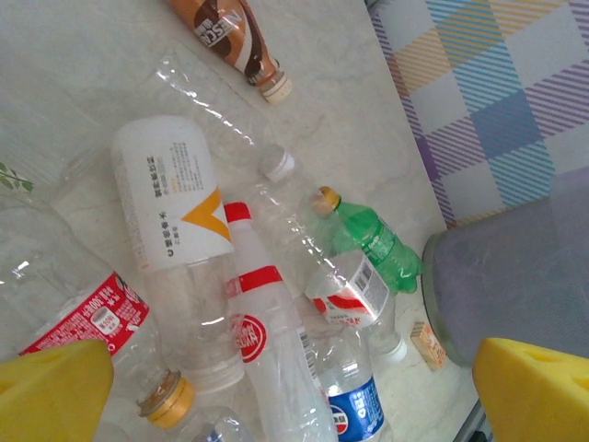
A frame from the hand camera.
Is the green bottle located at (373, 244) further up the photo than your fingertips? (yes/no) Yes.
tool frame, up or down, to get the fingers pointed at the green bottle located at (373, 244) To aim directly at the green bottle located at (373, 244), the end effector must shift, in its own frame, down.
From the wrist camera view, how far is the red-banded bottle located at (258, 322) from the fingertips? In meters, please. 0.182 meters.
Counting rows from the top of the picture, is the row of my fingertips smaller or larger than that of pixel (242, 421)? The row number is smaller for the fingertips.
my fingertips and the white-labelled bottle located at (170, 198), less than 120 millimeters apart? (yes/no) No.
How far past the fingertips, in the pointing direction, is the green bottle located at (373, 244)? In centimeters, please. The green bottle located at (373, 244) is 25.7 centimeters ahead.
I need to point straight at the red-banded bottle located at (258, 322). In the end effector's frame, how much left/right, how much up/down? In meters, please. Aligning the claw with the red-banded bottle located at (258, 322) in the gripper's frame takes 0.024 meters left and 0.113 meters down.
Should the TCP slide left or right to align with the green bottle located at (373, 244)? I'd say right.
